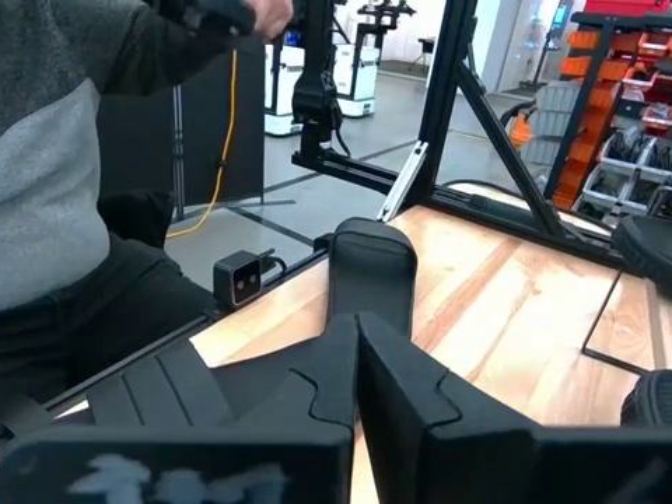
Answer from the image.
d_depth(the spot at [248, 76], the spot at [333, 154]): 131 centimetres
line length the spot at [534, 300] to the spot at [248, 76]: 198 centimetres
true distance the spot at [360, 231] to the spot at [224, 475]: 51 centimetres
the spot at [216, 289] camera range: 45 centimetres
